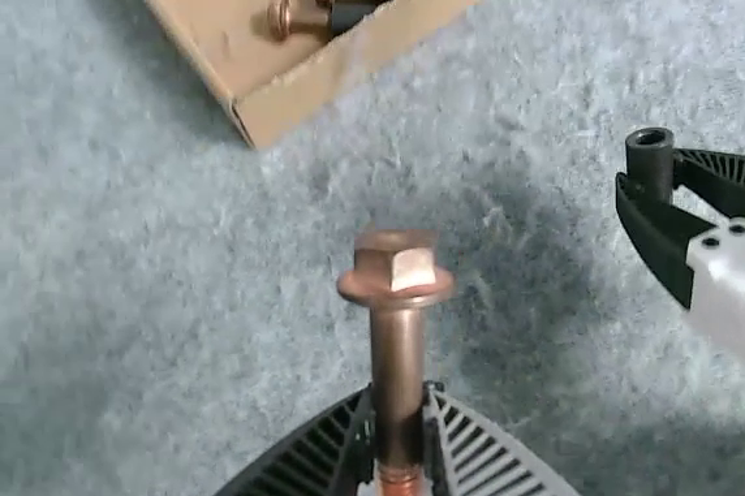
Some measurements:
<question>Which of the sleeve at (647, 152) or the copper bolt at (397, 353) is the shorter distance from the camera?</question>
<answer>copper bolt</answer>
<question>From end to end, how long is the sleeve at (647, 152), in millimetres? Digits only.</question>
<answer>27</answer>
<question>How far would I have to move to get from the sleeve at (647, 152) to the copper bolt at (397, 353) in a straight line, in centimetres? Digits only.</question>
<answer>16.6</answer>
